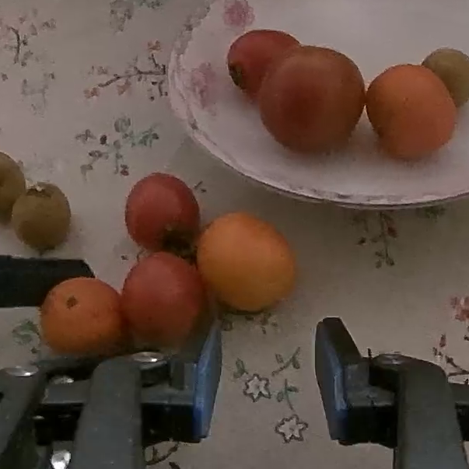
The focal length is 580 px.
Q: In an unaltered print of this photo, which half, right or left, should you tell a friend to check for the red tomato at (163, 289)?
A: left
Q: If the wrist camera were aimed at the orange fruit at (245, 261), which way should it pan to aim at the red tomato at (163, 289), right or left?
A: left
